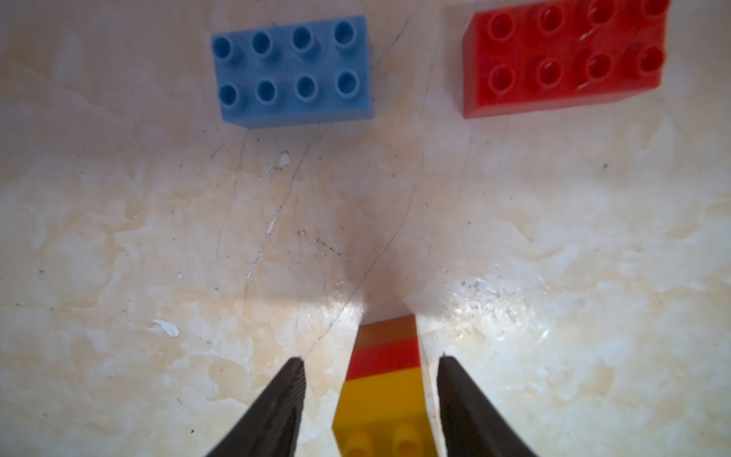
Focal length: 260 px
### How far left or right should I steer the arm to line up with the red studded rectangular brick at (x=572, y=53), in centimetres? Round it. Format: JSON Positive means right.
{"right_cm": 7}

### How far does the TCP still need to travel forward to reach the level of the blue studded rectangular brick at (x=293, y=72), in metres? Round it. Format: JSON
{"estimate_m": 0.06}

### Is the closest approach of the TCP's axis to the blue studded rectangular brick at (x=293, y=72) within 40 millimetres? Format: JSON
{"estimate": false}

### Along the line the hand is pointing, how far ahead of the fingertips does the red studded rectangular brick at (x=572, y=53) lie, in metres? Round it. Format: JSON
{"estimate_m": 0.05}

